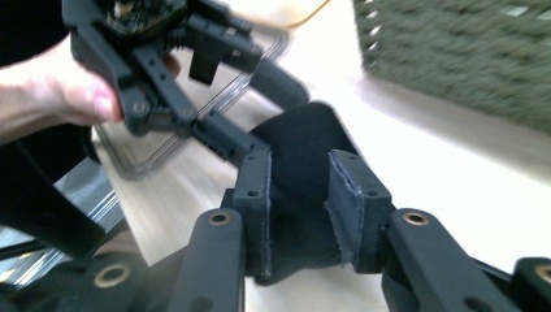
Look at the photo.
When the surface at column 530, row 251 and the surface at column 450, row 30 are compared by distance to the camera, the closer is the surface at column 530, row 251.
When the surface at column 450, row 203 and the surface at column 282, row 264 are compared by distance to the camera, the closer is the surface at column 282, row 264.
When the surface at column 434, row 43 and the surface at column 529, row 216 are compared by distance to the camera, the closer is the surface at column 529, row 216.
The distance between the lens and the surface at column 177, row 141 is 24.3 cm.
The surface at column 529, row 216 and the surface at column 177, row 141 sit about 23.2 cm from each other.
